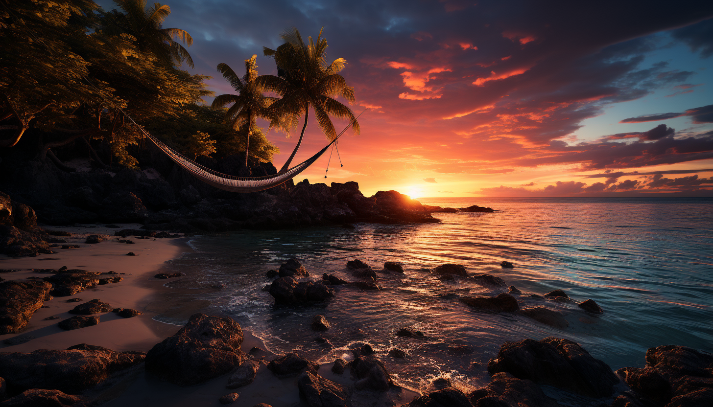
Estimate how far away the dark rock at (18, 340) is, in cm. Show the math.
Edges: (3, 343), (34, 337)
Actual size ≈ 38.0 cm
Apparent size = √((34 - 3)² + (343 - 337)²) = 32 px
Focal length ≈ 260 px
Distance from the camera = focal length × actual size / apparent size = 260 × 38.0 / 32 = 308.8 cm
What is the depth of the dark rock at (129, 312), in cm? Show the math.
Edges: (116, 313), (142, 313)
Actual size ≈ 41.2 cm
Apparent size = 142 - 116 = 26 px
Distance from the camera = focal length × actual size / apparent size = 260 × 41.2 / 26 = 412.0 cm
